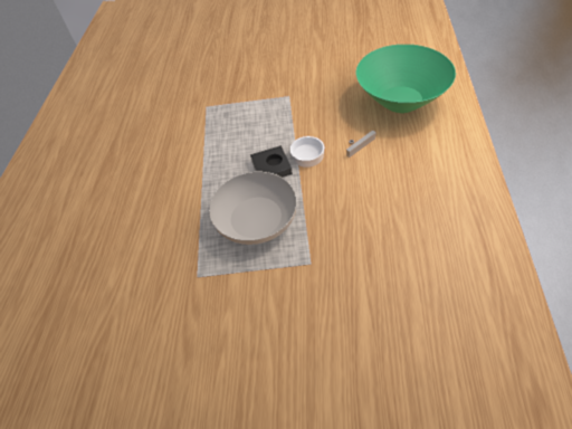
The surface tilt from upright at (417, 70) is 40 deg.
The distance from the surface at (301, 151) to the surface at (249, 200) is 164 millimetres.
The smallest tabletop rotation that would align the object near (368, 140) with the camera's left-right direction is 41 deg.
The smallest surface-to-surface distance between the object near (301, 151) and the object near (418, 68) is 140 millimetres.
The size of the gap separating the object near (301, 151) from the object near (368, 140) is 45 millimetres.
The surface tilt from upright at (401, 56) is 36 deg.
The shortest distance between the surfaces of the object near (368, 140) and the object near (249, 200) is 158 millimetres.
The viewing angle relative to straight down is 38 deg.
